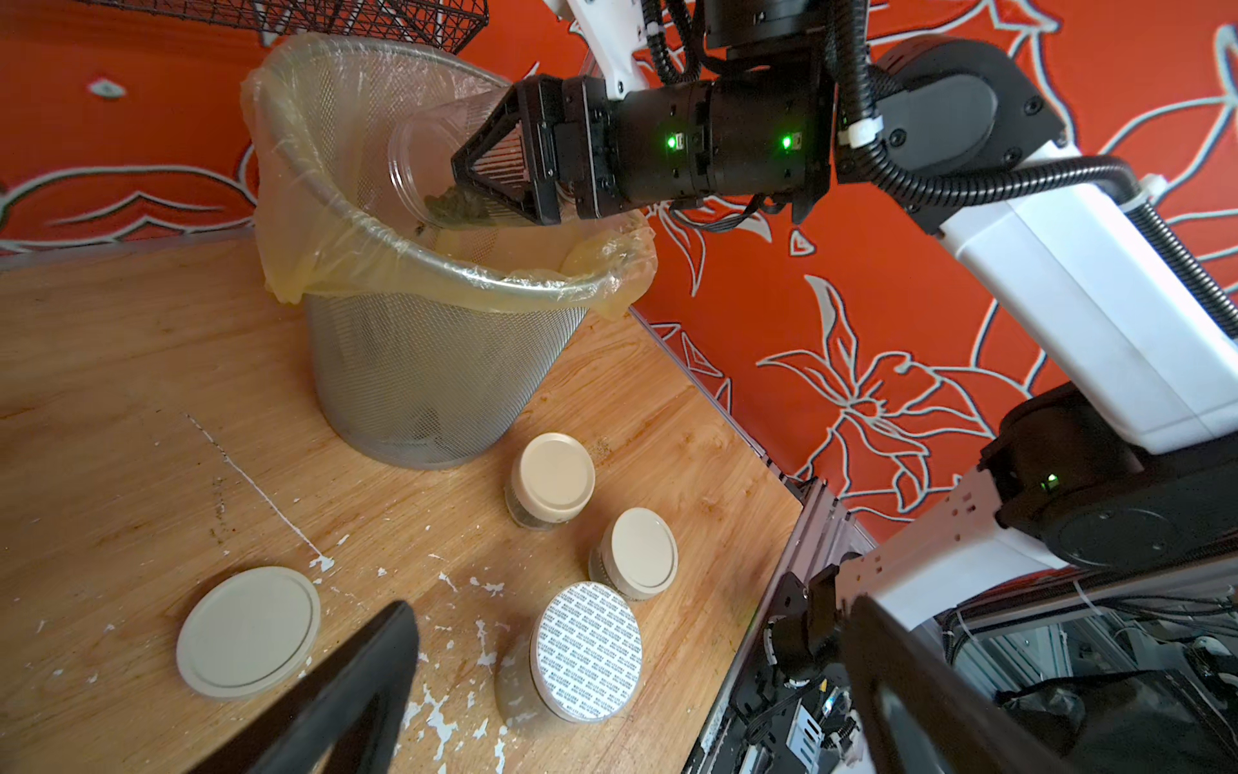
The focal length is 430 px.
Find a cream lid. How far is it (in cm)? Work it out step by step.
Location: (552, 471)
Endpoints: (529, 511), (580, 443)
Apparent size = sqrt((580 - 529)**2 + (511 - 443)**2) = 85 px
Physical size ~ 8.3 cm
Depth = focal length * physical size / apparent size = 430 * 8.3 / 85 = 42.0 cm
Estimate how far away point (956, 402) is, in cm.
61.6
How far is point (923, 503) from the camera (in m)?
0.691
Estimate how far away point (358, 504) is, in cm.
40.6
